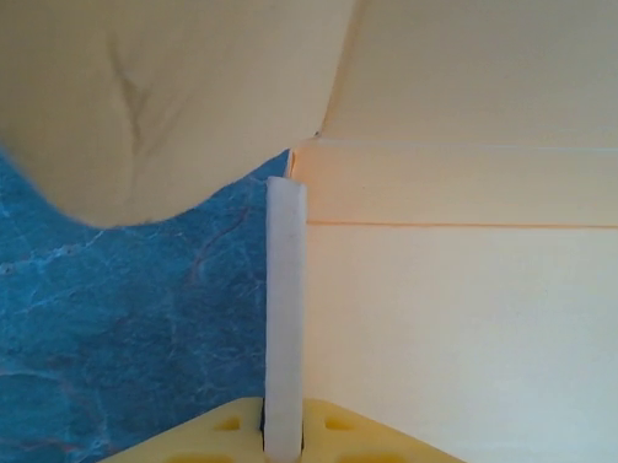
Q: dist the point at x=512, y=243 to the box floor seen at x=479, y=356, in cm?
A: Roughly 2.7 cm
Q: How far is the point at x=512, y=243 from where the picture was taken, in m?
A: Roughly 0.115 m
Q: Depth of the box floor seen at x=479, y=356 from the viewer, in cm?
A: Roughly 11.1 cm
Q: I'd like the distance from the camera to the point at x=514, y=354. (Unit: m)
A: Roughly 0.112 m
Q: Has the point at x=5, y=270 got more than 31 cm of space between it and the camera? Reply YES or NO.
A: NO
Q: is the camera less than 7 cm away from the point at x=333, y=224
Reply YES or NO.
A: NO
